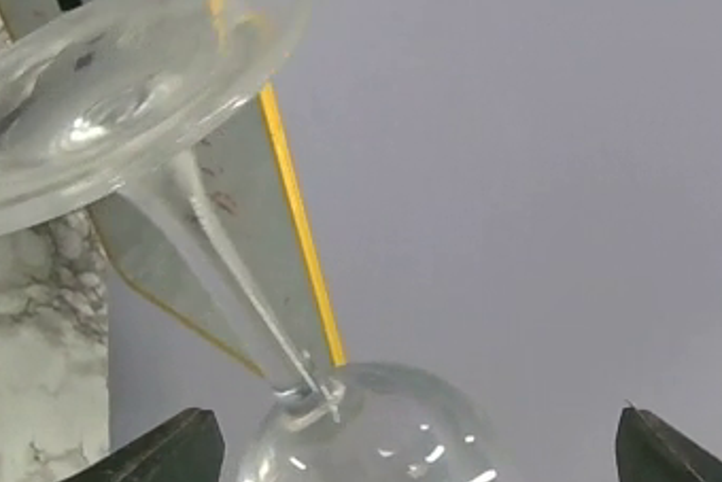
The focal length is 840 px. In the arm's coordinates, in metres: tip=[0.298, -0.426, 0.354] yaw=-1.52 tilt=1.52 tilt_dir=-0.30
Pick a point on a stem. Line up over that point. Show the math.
Stem: pixel (173, 196)
Where the gripper would land: left of the image
Error right in the image ≈ -0.034 m, after correcting for the viewing angle (in raw pixels, the point is right of the landing spot)
Error up in the image ≈ 0.031 m
Image right, in the arm's axes = (cos(yaw), sin(yaw)) = (cos(-1.52), sin(-1.52)) = (0.051, -0.999)
Image up, in the arm's axes = (-sin(yaw), cos(yaw)) = (0.999, 0.051)
Move = error right × image right + error up × image up = -0.034 × (0.051, -0.999) + 0.031 × (0.999, 0.051) = (0.029, 0.036) m
Target = tip + move = (0.298, -0.426) + (0.029, 0.036) = (0.327, -0.390) m
Distance to move = √(0.029² + 0.036²) = 0.046 m
Lined up before moving (within 0.02 m)? 0.046 ≥ 0.02, so no
